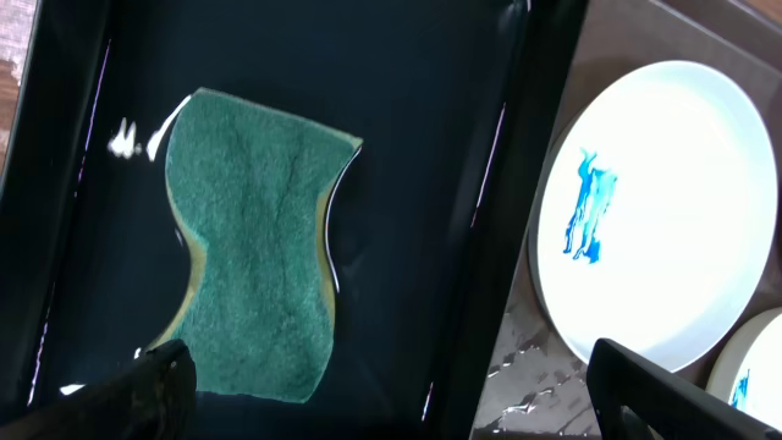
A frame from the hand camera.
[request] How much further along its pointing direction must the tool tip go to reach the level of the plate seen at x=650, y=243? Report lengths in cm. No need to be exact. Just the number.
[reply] 15
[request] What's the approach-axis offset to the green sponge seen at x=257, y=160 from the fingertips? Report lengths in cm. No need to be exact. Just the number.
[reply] 7
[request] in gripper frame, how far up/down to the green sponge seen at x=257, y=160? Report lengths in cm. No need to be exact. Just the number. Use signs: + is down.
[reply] -3
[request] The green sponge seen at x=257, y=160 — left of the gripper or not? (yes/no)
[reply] Yes.
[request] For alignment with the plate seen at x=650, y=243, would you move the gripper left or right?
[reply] right
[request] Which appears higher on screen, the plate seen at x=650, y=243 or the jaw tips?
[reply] The plate seen at x=650, y=243.
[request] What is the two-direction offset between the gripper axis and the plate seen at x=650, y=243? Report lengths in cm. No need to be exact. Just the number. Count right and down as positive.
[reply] (17, 5)
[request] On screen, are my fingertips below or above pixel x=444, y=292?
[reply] Below.
